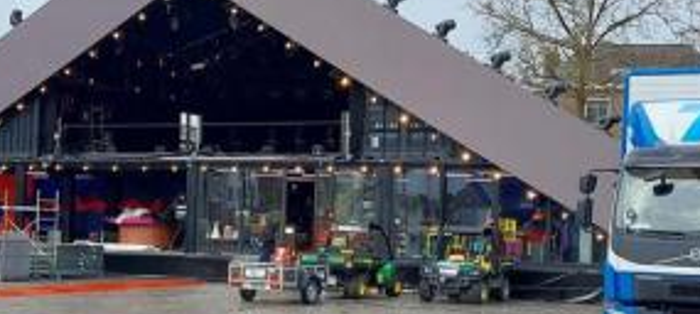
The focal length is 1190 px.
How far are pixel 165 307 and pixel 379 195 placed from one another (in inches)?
311

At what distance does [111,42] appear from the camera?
29.4m

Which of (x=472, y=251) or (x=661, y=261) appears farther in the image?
(x=472, y=251)

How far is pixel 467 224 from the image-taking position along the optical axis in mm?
26027

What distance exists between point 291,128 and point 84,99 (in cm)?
554

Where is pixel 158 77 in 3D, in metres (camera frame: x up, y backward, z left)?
(2.21, -33.06, 5.32)

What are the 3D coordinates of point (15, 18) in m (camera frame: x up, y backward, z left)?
(3.45, -29.70, 8.32)

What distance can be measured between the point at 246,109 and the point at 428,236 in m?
9.11

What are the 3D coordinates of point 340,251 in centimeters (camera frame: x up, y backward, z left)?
(-192, -2403, 20)

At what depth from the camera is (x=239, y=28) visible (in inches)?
1159

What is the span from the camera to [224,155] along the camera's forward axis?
2919cm

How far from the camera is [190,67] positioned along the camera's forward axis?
107 ft

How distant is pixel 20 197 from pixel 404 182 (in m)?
10.9

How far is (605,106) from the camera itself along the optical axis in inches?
2318

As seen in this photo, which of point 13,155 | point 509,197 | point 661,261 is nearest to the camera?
point 661,261

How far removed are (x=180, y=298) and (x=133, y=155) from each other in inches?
328

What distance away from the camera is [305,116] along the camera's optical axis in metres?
32.6

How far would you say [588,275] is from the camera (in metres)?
24.4

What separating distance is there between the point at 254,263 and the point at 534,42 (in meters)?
25.8

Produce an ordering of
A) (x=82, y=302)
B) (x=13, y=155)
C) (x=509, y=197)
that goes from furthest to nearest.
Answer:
(x=13, y=155) > (x=509, y=197) > (x=82, y=302)

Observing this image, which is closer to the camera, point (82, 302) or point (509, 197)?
point (82, 302)

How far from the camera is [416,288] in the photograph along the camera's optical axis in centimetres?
2599
